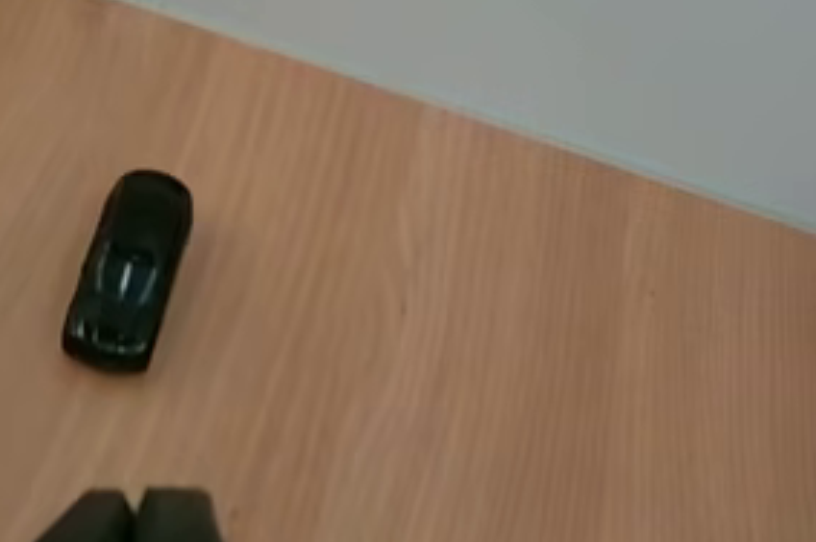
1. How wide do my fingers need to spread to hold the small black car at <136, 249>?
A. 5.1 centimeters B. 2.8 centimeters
B
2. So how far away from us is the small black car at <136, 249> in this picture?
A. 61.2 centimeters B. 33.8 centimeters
B
